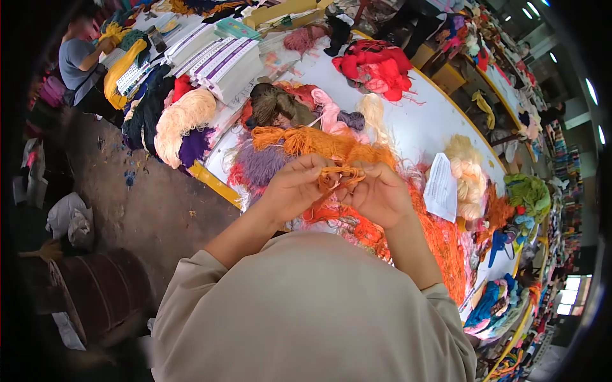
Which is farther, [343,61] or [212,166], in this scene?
[343,61]

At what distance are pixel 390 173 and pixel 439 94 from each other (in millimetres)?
1099

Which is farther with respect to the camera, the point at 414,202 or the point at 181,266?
the point at 414,202

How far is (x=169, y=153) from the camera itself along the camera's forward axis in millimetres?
635

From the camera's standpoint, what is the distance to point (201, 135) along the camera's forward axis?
68.0cm

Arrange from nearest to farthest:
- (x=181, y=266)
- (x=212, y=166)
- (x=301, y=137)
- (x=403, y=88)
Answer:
(x=181, y=266)
(x=301, y=137)
(x=212, y=166)
(x=403, y=88)

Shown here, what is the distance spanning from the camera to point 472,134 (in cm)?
93.4

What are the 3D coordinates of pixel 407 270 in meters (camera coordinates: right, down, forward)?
(0.168, 0.135, 0.297)

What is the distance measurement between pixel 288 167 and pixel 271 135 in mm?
341

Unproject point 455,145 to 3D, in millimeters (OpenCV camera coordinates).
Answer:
(805, -271, 871)

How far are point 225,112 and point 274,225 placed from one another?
63.7cm

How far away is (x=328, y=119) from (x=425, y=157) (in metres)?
0.552

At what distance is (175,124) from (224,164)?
27.9 cm

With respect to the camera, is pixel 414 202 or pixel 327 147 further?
pixel 414 202

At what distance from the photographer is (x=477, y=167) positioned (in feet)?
2.556

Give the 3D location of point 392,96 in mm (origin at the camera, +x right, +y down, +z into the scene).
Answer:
(399, -481, 837)

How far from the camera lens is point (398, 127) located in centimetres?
83.7

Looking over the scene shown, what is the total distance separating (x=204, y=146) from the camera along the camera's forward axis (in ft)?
2.270

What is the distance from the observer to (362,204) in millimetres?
319

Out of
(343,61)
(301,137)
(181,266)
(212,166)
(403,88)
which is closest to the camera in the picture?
(181,266)

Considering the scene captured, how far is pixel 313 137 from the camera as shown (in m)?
0.581

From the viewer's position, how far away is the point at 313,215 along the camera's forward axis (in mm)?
717

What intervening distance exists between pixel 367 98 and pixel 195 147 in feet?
2.546
